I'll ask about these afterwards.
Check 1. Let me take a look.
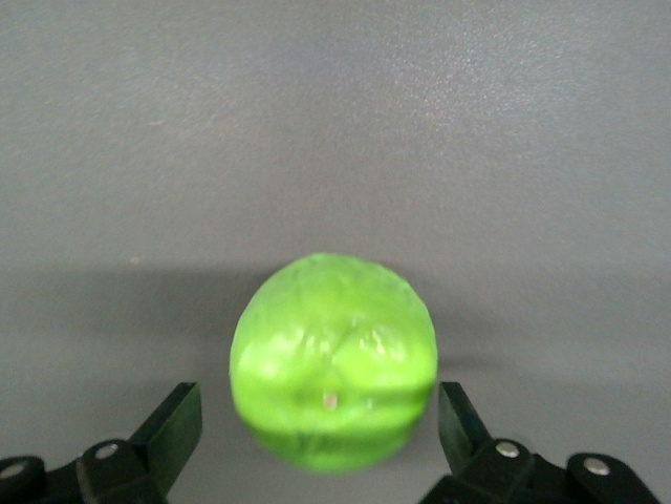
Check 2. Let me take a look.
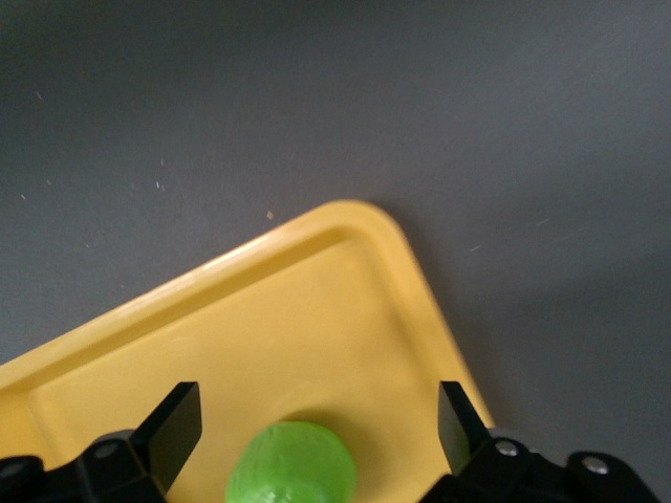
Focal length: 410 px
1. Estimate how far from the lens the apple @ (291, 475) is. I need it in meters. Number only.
0.205
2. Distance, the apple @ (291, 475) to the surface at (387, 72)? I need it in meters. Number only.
0.238
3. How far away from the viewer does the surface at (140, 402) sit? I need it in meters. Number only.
0.290
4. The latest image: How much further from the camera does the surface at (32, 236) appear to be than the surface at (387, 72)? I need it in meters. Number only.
0.039
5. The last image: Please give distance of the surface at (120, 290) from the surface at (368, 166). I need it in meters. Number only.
0.195
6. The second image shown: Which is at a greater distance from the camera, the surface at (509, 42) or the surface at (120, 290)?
surface at (120, 290)
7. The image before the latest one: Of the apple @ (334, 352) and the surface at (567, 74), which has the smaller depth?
apple @ (334, 352)
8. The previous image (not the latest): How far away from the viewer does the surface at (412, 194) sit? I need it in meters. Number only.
0.180
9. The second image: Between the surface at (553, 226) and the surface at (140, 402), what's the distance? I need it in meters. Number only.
0.304
